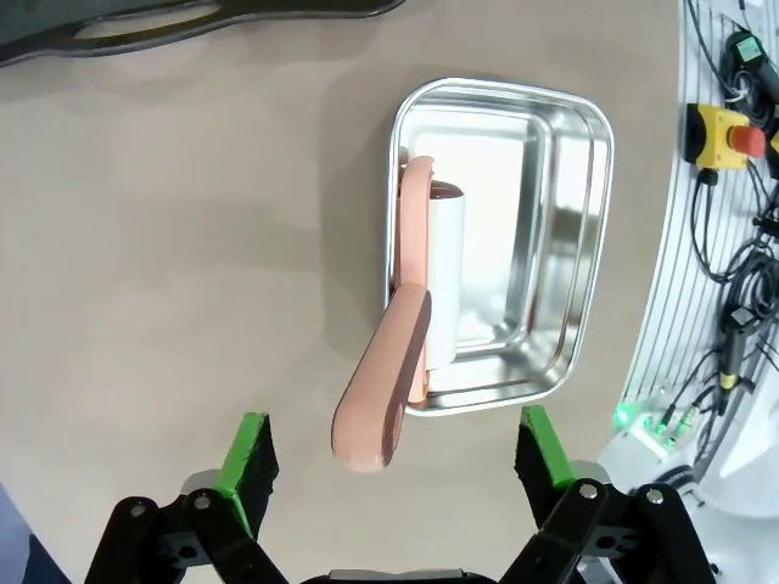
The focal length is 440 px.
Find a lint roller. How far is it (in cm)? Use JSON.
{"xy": [447, 201], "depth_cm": 21.6}
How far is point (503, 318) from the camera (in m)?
0.309
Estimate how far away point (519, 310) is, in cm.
30.6
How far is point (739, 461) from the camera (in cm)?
76.4
